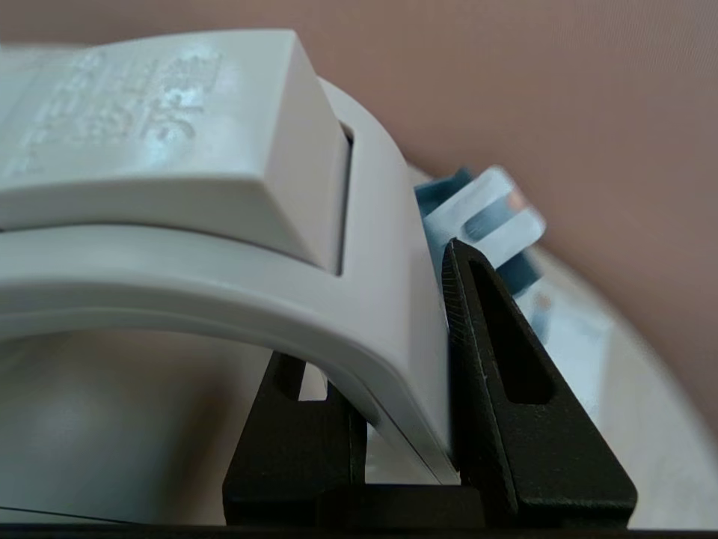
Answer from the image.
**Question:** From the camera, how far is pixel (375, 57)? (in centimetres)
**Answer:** 34.8 cm

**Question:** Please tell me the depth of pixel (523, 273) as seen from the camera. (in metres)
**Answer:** 0.381 m

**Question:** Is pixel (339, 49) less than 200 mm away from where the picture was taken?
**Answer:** No

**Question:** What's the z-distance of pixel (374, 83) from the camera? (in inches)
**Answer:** 14.4 in

